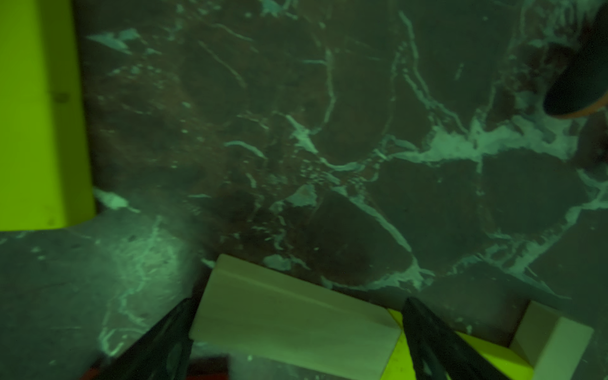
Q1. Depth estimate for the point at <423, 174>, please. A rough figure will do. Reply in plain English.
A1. 108 millimeters.

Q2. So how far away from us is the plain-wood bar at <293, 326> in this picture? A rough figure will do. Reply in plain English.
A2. Roughly 89 millimeters.

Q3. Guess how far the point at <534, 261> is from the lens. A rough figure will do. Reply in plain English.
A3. The point at <534, 261> sits about 127 millimeters away.

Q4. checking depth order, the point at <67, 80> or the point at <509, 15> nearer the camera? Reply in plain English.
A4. The point at <67, 80> is the nearer one.

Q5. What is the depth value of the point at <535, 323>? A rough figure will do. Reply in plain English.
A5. The depth is 127 millimeters.

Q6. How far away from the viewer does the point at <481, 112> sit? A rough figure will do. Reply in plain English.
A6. Close to 109 millimeters.

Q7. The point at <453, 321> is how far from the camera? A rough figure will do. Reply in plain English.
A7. 123 millimeters from the camera.

